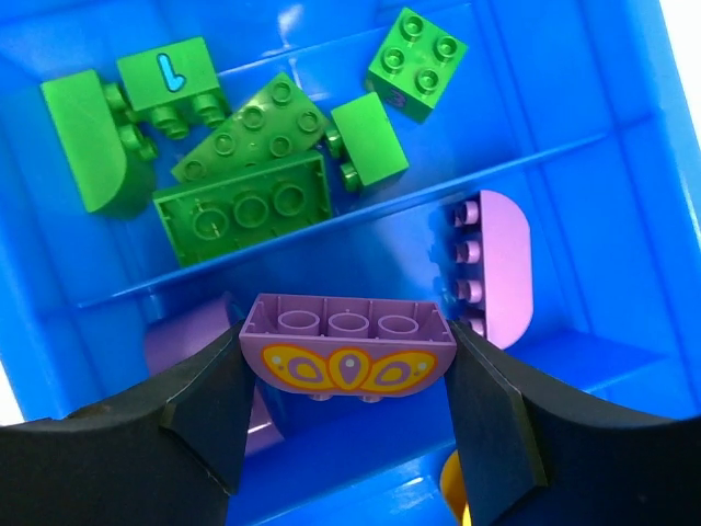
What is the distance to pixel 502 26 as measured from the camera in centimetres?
17.9

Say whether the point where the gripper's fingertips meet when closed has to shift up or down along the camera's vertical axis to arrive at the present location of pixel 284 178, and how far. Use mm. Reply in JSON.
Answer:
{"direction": "up", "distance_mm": 57}

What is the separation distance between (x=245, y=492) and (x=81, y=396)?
0.224ft

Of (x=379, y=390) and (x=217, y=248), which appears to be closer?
(x=379, y=390)

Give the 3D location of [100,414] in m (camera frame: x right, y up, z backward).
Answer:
(-0.039, -0.022, -0.064)

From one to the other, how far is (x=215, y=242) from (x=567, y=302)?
0.524 feet

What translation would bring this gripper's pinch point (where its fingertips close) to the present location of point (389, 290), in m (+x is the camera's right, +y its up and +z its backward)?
(0.017, 0.011, -0.046)

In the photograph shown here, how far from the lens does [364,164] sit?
16.4cm

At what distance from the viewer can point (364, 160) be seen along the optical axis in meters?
0.164

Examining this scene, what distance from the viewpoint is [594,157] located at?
0.154 meters

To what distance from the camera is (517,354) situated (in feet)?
0.636

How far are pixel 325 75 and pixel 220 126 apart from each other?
5.2 centimetres

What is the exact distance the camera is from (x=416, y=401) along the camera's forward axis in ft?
0.383

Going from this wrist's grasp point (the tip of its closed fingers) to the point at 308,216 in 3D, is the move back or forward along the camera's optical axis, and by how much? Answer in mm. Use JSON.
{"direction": "forward", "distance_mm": 27}

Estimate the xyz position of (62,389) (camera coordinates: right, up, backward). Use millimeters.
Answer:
(-74, -30, -107)

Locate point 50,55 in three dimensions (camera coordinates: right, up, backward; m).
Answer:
(-0.098, 0.068, -0.136)

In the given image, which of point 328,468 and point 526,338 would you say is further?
point 526,338

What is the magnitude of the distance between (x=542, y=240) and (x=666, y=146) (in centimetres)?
8.0

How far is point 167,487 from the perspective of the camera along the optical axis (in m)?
0.050

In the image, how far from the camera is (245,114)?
173 millimetres

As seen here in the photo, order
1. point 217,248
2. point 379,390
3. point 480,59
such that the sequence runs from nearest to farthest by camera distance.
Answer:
point 379,390 < point 217,248 < point 480,59

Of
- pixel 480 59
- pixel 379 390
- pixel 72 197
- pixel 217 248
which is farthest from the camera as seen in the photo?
pixel 480 59

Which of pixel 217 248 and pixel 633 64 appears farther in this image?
pixel 217 248

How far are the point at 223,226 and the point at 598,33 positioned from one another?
0.144 m

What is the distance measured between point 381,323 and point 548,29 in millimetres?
122

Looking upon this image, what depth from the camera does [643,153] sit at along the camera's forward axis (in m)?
0.132

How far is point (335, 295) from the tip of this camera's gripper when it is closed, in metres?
0.045
